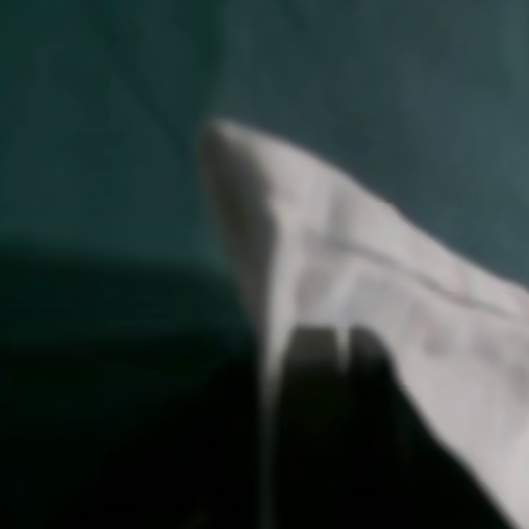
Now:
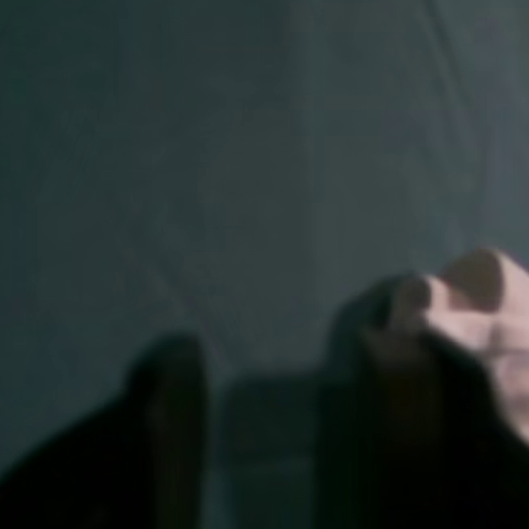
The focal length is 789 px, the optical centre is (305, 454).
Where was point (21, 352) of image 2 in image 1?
out of view
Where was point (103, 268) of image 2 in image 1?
out of view
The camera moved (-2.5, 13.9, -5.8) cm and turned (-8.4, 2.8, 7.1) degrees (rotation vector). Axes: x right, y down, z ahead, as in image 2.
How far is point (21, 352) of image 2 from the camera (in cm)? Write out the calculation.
Match in image 1: out of view, so can't triangulate
Depth by eye: about 16.1 cm
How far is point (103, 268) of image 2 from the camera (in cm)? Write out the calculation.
Match in image 1: out of view, so can't triangulate
Depth by eye: about 17.3 cm
